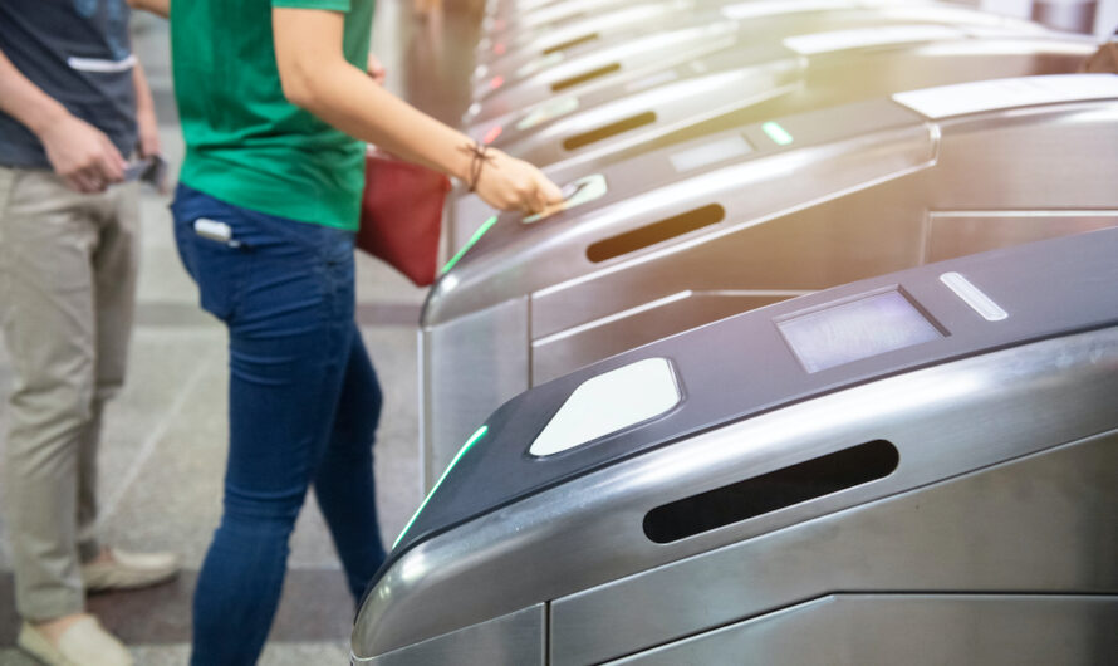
How far away does the black slot opening near <770, 490> sit from the point where this was shot? No need to be exact. Reply in plain English.
=> The camera's distance to the black slot opening near <770, 490> comes out to 1.8 m.
Of the two, the white sneaker near <130, 571> and the spot at <974, 440>, which one is farther back? Reply in plain English.
=> Of the pair the white sneaker near <130, 571> and the spot at <974, 440>, the one farther out is the white sneaker near <130, 571>.
Let me check the distance from the white sneaker near <130, 571> to the black slot opening near <770, 490>. No need to be exact. Reply in plain English.
=> From the white sneaker near <130, 571> to the black slot opening near <770, 490> it is 1.6 m.
Need depth of the red handbag from the camera. No need to be exact. Reply in plain English.
=> Seen from the camera, the red handbag lies at a depth of 2.4 m.
Can you estimate how far the red handbag near <402, 215> is from the spot at <1011, 432>? No need to be exact. Reply in plain English.
=> Straight-line distance, the spot at <1011, 432> to the red handbag near <402, 215>: 0.9 m.
In three-dimensional space, how far apart are the spot at <211, 189> and the spot at <529, 363>? No need to be exact. Reply in plain English.
=> The straight-line distance between the spot at <211, 189> and the spot at <529, 363> is 0.5 m.
Range to the spot at <1011, 432>? No need to be exact. Reply in plain English.
=> The spot at <1011, 432> appears at a camera distance of 1.8 m.
Work out how far the spot at <529, 363> is from the camera's viewpoint. No need to be exact. Reply in plain English.
=> The spot at <529, 363> appears at a camera distance of 2.4 m.
